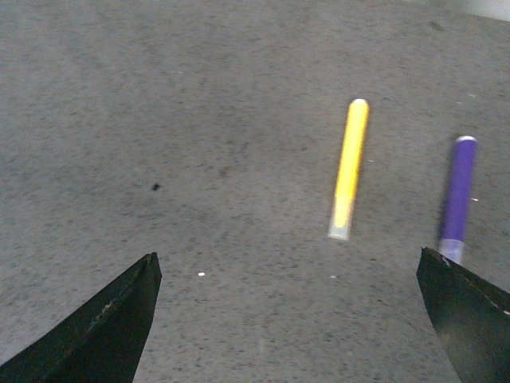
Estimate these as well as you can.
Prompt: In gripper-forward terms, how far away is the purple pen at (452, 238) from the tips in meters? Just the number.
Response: 0.119

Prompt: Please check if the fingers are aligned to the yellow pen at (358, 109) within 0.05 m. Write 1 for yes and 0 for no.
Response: 0

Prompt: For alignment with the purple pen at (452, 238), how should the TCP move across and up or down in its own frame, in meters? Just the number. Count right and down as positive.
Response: 0.146, 0.083

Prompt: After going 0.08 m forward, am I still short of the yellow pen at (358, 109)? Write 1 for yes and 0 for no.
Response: 1

